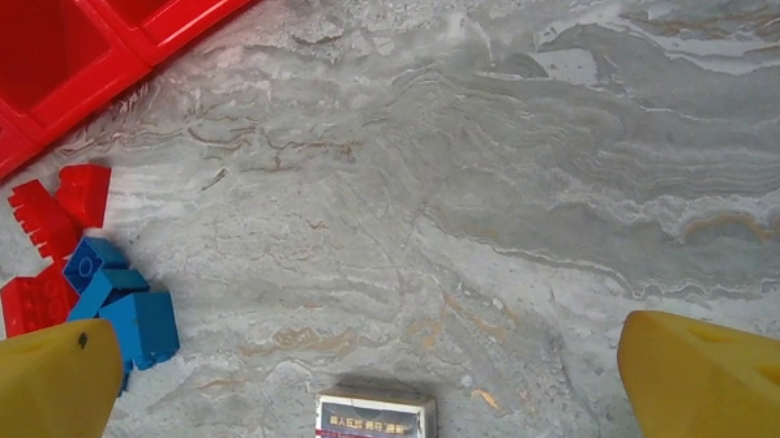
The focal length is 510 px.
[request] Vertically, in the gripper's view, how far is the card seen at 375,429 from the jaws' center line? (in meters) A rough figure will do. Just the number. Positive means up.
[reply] -0.16
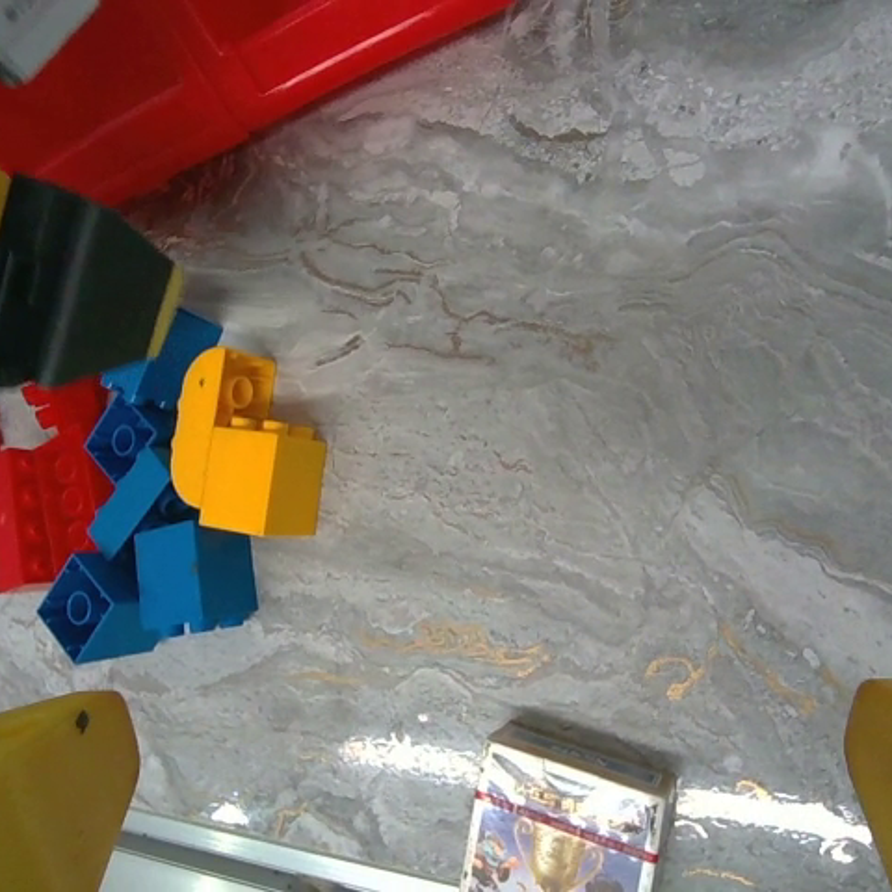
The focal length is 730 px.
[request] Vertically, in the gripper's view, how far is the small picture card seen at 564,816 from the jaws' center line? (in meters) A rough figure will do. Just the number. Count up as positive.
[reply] -0.13
